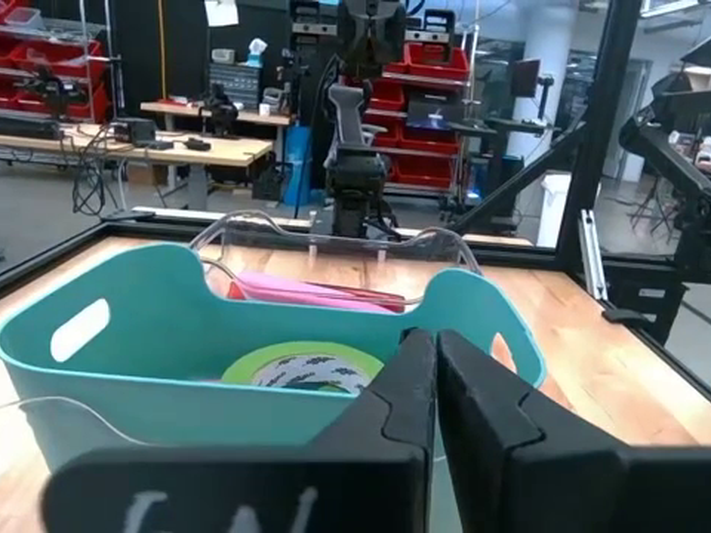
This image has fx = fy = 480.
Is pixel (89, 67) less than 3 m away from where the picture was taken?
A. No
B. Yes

A. No

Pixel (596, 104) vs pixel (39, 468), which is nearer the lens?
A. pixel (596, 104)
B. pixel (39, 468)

B. pixel (39, 468)

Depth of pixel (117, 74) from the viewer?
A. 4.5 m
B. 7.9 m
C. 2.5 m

A. 4.5 m

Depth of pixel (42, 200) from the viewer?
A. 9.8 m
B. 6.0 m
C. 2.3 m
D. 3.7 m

D. 3.7 m

